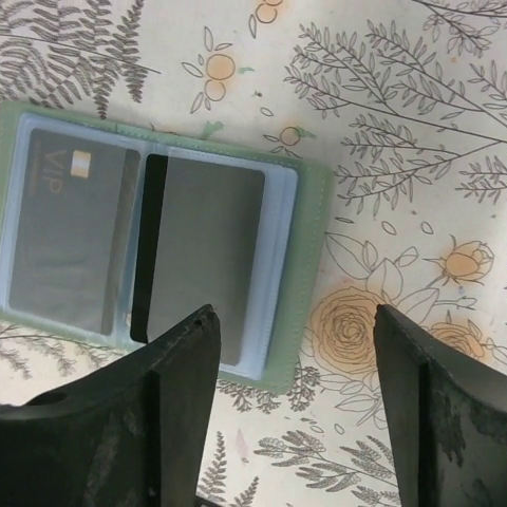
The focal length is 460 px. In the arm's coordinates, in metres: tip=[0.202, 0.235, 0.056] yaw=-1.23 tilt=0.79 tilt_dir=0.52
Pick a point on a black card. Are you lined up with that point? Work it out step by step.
Black card: pixel (78, 198)
Spot straight below the gripper: (320, 287)
Offset right in the image ≈ -0.107 m
Offset up in the image ≈ 0.040 m
Image right, in the arm's axes = (cos(yaw), sin(yaw)) = (cos(-1.23), sin(-1.23)) = (0.334, -0.942)
Image up, in the arm's axes = (-sin(yaw), cos(yaw)) = (0.942, 0.334)
Move = offset right · image right + offset up · image up = -0.107 · (0.334, -0.942) + 0.040 · (0.942, 0.334) = (0.002, 0.114) m
New position = tip + move = (0.202, 0.235) + (0.002, 0.114) = (0.204, 0.349) m
Distance to move = √(0.002² + 0.114²) = 0.114 m
Lined up (within 0.02 m)? 0.114 ≥ 0.02, so no
